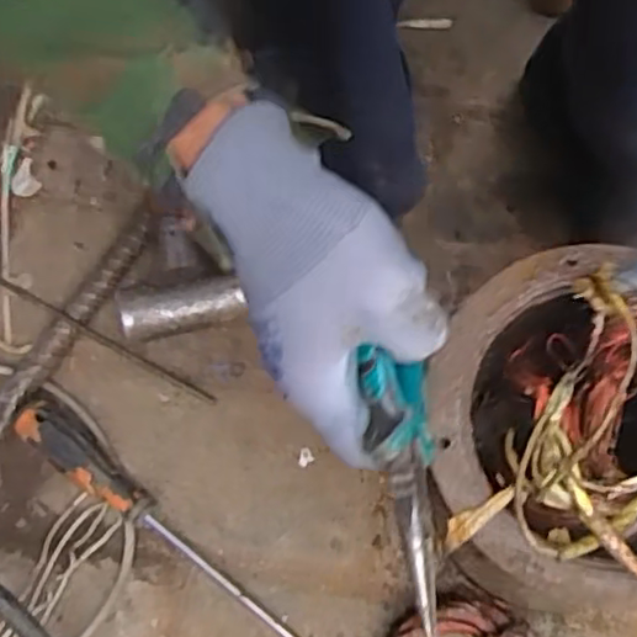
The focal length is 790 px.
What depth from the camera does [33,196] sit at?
0.660 m

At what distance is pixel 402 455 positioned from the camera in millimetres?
309

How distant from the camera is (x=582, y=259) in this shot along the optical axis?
362 millimetres

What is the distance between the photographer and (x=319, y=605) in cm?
51.0

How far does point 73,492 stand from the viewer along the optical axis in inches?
21.94

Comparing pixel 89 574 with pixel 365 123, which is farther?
pixel 89 574

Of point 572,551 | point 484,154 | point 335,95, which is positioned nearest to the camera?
point 572,551

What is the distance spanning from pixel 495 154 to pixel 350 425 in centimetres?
38.5

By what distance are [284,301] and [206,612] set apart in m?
0.300

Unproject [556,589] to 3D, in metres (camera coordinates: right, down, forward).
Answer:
(0.098, 0.112, 0.308)

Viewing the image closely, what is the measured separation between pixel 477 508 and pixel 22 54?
0.243 meters

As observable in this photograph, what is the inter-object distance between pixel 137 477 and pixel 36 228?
21.7 cm

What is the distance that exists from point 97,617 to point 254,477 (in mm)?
128

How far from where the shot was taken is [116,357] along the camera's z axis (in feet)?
1.989

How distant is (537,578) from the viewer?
0.311 m

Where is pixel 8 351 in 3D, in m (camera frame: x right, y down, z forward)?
(-0.220, 0.025, 0.604)

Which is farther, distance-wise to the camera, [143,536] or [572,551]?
[143,536]

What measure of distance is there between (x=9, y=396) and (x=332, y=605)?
26.3 cm

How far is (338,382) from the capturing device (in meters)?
0.304

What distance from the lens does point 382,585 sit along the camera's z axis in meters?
0.508

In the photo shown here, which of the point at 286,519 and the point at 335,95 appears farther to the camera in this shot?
the point at 286,519

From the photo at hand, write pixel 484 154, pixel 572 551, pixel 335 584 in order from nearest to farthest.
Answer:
pixel 572 551
pixel 335 584
pixel 484 154

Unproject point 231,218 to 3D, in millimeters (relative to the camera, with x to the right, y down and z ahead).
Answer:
(-32, -37, 305)
